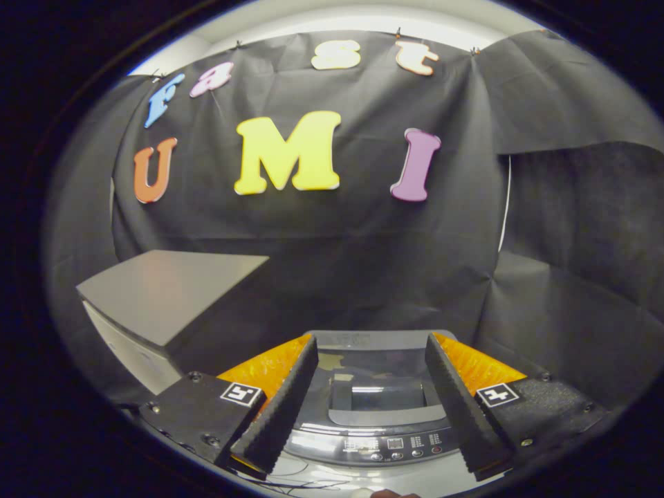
From where the picture was taken, the point at (267, 158) is about 650 millimetres away.
From where the picture was taken, the point at (263, 377) is about 91 millimetres away.
From where the picture was taken, the point at (543, 242) is about 430 millimetres away.
From where the picture was taken, the point at (431, 218) is about 743 millimetres away.
From where the picture was taken, the point at (431, 227) is about 752 millimetres away.
From where the picture was taken, the point at (344, 223) is about 747 millimetres away.
The point at (460, 135) is at a depth of 598 millimetres.
